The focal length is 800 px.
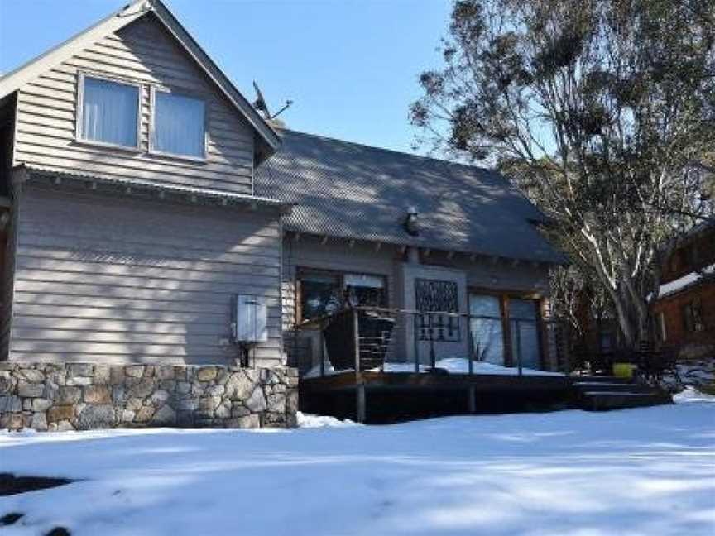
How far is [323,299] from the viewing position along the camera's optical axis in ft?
50.4

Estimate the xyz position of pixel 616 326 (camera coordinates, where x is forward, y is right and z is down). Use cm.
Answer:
(2561, 823, 186)

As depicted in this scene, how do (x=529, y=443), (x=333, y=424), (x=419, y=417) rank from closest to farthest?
(x=529, y=443)
(x=333, y=424)
(x=419, y=417)

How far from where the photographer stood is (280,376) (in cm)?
1210

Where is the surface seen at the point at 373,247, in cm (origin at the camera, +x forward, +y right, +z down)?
(1598, 32, -40)

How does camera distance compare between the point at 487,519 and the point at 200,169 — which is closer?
the point at 487,519

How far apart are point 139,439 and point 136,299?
4.28m

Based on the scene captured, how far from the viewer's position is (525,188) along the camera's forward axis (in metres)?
24.6

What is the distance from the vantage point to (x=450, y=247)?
16.4 meters

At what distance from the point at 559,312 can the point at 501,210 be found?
1077 cm

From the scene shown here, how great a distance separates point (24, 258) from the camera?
36.8ft

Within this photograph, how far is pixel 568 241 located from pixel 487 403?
8.93m

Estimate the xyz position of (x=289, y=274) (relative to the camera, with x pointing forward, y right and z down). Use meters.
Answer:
(14.90, -1.26, 0.11)

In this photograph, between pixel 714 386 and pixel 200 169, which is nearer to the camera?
pixel 200 169

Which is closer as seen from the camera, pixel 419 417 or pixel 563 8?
pixel 419 417

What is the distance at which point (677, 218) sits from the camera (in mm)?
23234

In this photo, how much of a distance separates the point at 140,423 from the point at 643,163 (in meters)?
13.2

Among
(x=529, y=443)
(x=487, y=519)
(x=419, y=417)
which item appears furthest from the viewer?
(x=419, y=417)

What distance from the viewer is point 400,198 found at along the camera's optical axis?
17.8m

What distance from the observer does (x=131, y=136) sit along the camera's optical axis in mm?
12672

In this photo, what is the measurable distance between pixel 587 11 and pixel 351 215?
884 cm

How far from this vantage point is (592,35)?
20.1m

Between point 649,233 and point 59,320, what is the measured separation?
49.7 ft
